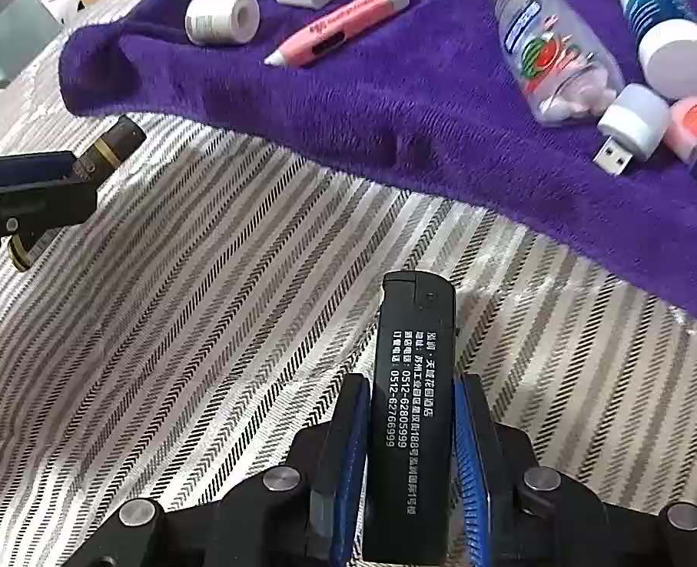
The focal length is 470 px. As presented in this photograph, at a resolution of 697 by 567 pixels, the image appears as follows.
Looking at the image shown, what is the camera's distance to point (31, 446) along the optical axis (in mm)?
151

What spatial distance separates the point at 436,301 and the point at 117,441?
11.9cm

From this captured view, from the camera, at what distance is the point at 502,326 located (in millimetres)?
139

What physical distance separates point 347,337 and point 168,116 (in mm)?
155

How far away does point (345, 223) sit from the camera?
167 millimetres

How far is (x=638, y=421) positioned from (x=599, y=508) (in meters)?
0.066

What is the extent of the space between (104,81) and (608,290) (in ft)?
0.841

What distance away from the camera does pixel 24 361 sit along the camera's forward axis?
170mm

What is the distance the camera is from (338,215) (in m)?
0.169

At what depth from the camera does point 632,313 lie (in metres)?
0.130

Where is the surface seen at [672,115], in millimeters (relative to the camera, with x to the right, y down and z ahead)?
(114, -60, 132)

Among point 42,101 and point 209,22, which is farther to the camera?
point 42,101

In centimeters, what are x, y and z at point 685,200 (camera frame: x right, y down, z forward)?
(12.0, -3.0, 13.8)

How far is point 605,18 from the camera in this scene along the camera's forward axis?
187mm

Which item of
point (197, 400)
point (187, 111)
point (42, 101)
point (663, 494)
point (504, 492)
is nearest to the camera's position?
point (504, 492)

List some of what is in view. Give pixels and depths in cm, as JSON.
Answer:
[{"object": "black lighter", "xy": [414, 415], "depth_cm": 11.2}]

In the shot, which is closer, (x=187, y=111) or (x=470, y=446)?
(x=470, y=446)

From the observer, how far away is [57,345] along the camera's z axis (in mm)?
170
